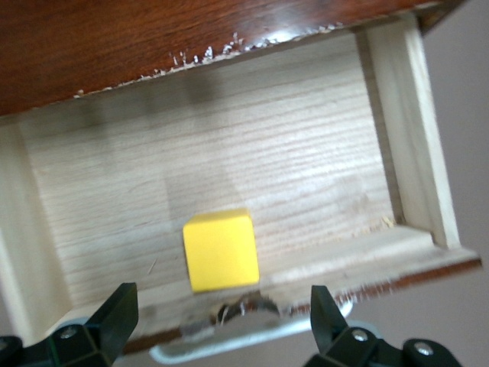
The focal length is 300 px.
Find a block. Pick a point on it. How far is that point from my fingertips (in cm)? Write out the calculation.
Where the fingertips would meet: pixel (226, 292), depth ~ 16.4 cm
Block: pixel (220, 249), depth ~ 20.8 cm
Forward = object depth - fingertip depth = 20.8 - 16.4 = 4.4 cm
Right of the fingertips ~ -0.7 cm
Down from the fingertips ~ -1.4 cm
Distance = sqrt(forward**2 + right**2 + down**2) = sqrt(4.4**2 + (-0.7)**2 + (-1.4)**2) = 4.7 cm
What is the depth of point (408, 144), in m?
0.231
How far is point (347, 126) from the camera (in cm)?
25.4
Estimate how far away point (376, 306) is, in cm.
29.3
